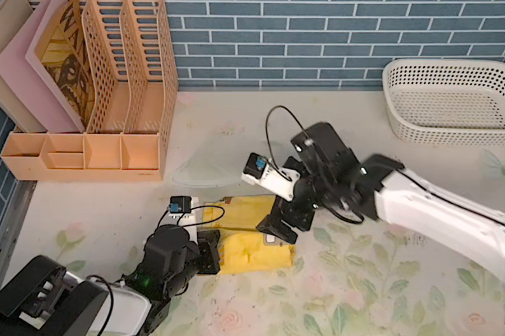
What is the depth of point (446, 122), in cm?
116.2
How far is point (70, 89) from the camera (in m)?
1.001
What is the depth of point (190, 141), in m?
1.129
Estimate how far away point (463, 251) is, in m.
0.527
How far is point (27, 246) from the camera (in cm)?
96.0
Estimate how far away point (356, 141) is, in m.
1.121
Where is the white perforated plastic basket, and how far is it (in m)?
(439, 100), 1.215 m
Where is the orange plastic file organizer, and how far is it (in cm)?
(131, 130), 108.5 cm
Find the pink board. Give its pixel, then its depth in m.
(23, 65), 0.877 m
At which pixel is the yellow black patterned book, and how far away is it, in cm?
(64, 49), 100.6 cm
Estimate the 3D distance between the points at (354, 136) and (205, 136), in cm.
36.6
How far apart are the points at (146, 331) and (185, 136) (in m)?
0.534
